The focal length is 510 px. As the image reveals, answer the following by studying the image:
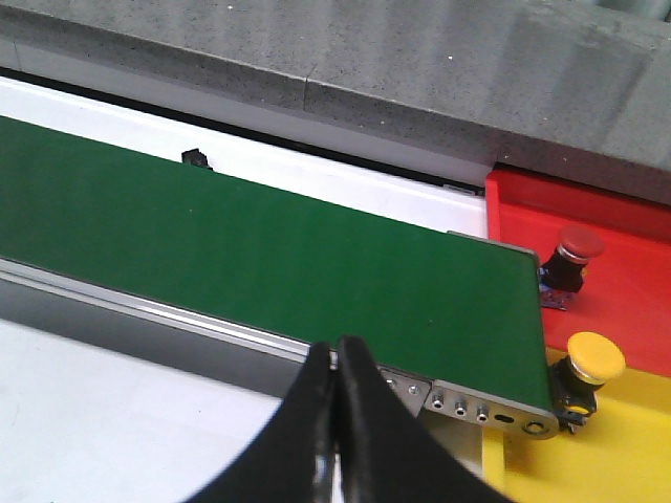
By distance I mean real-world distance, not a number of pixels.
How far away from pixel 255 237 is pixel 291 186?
0.184 metres

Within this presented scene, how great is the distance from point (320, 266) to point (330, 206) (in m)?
0.071

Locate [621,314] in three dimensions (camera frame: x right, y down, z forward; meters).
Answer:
(0.271, 0.071, 0.489)

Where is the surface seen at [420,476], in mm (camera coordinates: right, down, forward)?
(11, 30, 65)

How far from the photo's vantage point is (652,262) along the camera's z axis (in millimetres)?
556

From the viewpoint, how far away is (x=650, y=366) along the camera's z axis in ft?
1.336

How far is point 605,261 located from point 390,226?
0.879 ft

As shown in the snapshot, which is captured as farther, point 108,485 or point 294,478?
point 108,485

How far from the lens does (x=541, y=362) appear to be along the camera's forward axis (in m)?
0.346

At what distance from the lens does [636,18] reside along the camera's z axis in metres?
0.960

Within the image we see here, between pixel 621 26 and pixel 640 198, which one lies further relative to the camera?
pixel 621 26

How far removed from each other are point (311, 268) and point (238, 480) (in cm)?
31.4

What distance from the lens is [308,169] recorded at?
0.596 m

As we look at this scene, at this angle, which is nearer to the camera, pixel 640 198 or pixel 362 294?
pixel 362 294

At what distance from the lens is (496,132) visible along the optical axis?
54.0 cm

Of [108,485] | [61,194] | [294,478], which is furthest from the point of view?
[61,194]

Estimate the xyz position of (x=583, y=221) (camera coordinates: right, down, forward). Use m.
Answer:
(0.284, -0.020, 0.588)

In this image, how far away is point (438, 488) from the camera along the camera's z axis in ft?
0.204

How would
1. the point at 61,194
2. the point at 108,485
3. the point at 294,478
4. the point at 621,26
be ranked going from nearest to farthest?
the point at 294,478, the point at 108,485, the point at 61,194, the point at 621,26

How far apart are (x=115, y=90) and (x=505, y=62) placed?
0.493 metres

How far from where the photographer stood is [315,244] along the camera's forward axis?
1.306 ft

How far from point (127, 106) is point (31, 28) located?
126 mm

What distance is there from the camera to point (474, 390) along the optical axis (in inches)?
12.62
